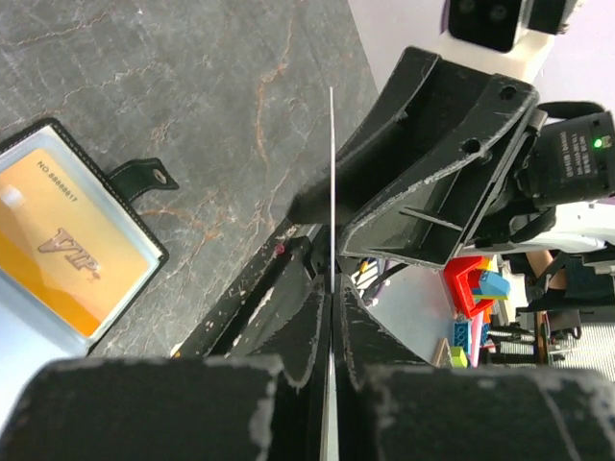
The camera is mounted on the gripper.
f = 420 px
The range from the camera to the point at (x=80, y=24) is 250 millimetres.
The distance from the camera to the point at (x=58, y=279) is 215 millimetres.
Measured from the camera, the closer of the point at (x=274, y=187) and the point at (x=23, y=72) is the point at (x=23, y=72).
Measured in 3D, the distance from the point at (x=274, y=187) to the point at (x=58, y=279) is 209 millimetres.
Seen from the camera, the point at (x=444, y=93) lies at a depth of 212 millimetres.
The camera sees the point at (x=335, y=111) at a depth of 517 millimetres.
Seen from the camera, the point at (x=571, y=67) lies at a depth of 549 millimetres.
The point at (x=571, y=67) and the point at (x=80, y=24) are 591 millimetres apart.
